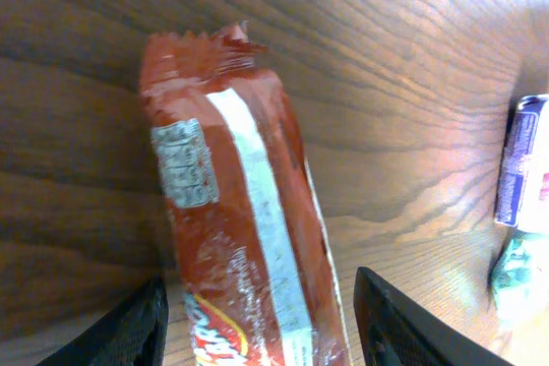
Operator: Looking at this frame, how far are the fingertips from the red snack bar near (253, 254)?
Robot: Something like 25 millimetres.
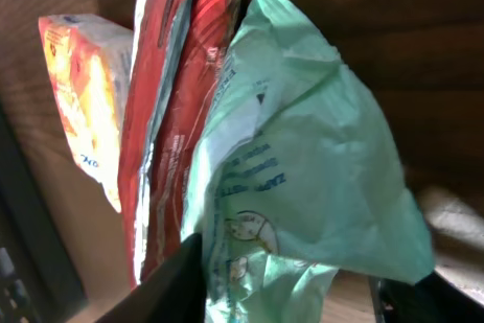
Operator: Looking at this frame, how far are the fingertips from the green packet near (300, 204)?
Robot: Something like 36 millimetres.
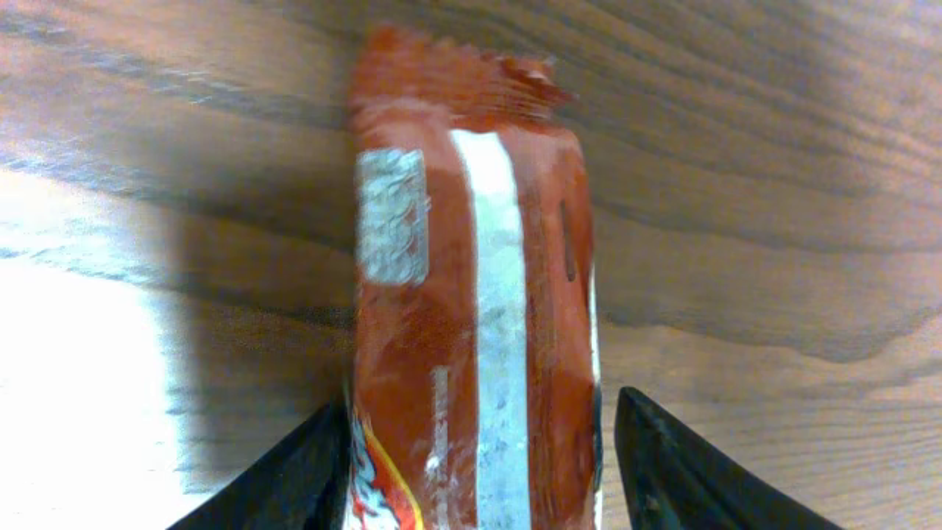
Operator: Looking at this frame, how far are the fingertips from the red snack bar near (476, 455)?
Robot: Something like 19 millimetres.
